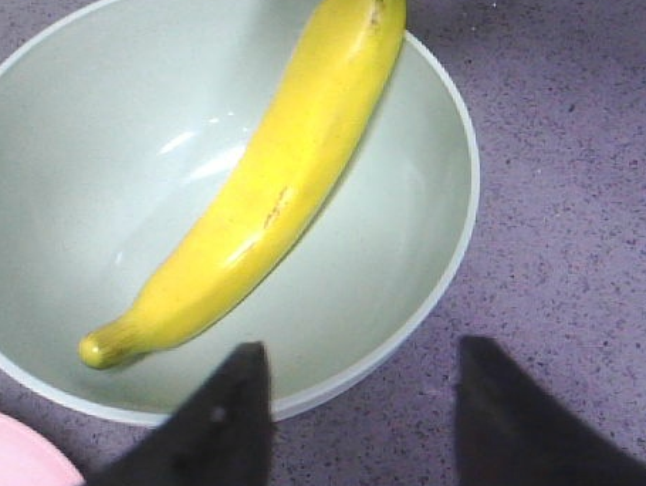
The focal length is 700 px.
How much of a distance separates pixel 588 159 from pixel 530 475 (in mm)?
319

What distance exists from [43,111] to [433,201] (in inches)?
6.51

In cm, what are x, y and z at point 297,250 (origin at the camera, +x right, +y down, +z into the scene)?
(-1.2, 0.4, 33.2)

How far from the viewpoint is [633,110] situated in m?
0.386

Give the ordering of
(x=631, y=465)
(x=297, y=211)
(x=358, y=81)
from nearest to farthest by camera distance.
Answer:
(x=631, y=465) < (x=358, y=81) < (x=297, y=211)

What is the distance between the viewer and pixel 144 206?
1.102 ft

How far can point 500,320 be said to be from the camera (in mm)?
325

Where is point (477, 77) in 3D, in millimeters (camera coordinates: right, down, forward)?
(90, -96, 399)

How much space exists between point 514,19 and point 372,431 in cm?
26.6

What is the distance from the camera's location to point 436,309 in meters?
0.329

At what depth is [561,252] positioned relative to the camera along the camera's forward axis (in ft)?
1.125

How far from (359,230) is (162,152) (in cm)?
10.3

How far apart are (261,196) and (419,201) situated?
0.225 ft

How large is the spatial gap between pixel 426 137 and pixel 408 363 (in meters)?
0.101

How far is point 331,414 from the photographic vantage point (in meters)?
0.305

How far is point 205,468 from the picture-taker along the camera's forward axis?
0.082 metres

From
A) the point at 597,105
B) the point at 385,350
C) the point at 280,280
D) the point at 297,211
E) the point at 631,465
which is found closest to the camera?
the point at 631,465

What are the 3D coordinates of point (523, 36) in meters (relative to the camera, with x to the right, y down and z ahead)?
(0.121, -0.124, 0.414)

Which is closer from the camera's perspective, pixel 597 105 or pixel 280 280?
pixel 280 280

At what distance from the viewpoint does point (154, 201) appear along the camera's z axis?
13.35 inches

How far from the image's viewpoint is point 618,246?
1.127 feet

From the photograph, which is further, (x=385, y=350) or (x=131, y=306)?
(x=131, y=306)

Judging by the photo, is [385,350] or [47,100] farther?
[47,100]
